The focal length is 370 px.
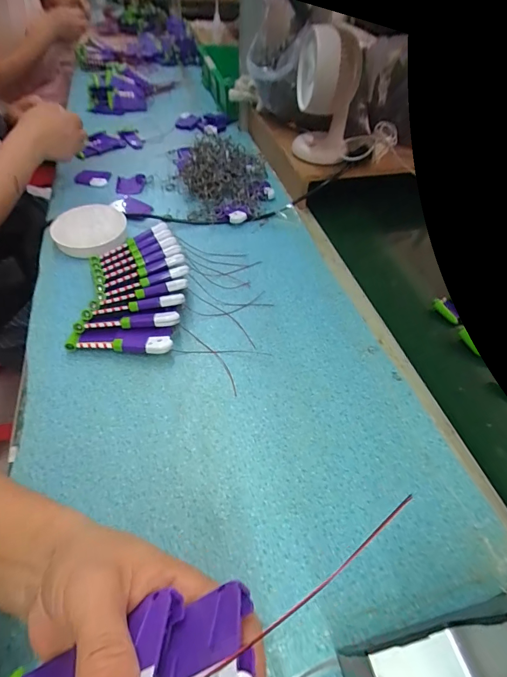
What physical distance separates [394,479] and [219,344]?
241 mm

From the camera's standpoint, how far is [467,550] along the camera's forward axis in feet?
1.028

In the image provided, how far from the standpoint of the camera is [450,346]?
0.500 meters

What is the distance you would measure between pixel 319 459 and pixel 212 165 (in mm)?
571

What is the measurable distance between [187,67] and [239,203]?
155.2cm

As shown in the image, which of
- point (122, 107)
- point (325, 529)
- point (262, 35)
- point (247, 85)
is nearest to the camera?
point (325, 529)

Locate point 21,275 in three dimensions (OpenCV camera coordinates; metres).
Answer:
(-0.440, -0.120, 0.694)

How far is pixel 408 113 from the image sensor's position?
0.790 m

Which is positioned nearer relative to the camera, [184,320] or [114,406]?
[114,406]

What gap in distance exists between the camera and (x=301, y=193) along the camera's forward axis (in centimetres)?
67.7

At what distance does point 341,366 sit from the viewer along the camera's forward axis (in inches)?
17.27

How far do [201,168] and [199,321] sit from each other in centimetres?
36.3

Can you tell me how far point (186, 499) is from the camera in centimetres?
33.0

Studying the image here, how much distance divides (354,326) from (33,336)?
0.404 m

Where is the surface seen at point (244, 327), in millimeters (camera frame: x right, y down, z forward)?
(-12, -14, 472)

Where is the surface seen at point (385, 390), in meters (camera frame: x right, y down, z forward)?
(0.152, 0.059, 0.420)

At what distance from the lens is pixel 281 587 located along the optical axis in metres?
0.290

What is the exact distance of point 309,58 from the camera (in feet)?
2.051

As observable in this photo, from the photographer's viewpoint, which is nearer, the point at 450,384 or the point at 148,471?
the point at 148,471

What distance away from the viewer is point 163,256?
494 mm

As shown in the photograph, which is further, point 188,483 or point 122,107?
point 122,107

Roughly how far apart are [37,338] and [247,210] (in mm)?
405

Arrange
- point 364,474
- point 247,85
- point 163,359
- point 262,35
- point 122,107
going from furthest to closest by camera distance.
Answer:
point 122,107, point 247,85, point 262,35, point 163,359, point 364,474
